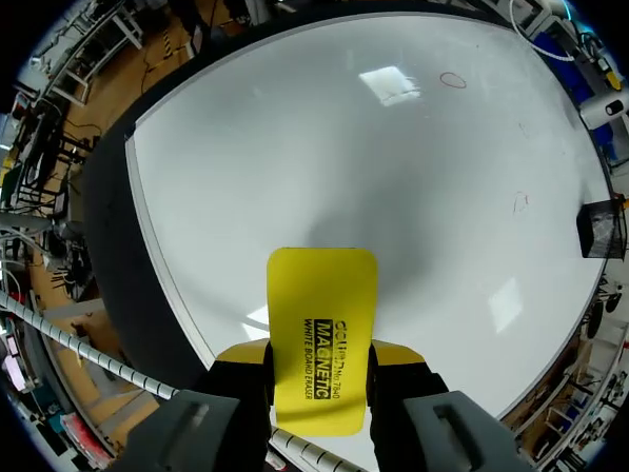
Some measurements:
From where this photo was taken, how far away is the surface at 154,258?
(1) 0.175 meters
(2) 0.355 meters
(1) 0.175 meters
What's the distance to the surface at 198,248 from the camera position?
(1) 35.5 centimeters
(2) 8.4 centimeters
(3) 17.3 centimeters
(3) 17.3 centimeters
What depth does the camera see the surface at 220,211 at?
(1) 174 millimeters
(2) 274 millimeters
(1) 174 millimeters
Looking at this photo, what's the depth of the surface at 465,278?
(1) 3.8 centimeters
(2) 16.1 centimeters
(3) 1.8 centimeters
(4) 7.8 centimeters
(2) 16.1 centimeters
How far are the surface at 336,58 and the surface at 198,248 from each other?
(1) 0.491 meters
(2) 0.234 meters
(2) 0.234 meters
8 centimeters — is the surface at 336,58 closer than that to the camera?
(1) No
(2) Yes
(1) No
